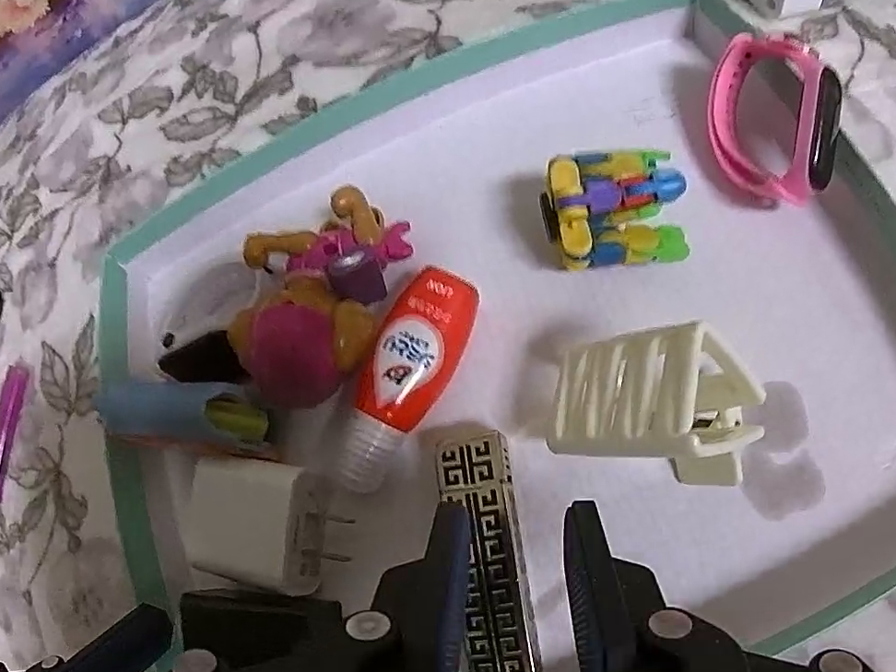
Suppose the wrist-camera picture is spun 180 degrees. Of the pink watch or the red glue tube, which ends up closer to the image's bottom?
The pink watch.

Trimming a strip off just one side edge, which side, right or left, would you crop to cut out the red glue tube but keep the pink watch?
Left.

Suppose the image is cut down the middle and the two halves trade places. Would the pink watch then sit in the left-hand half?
Yes.

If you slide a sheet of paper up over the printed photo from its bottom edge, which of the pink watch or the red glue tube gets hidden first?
The red glue tube.

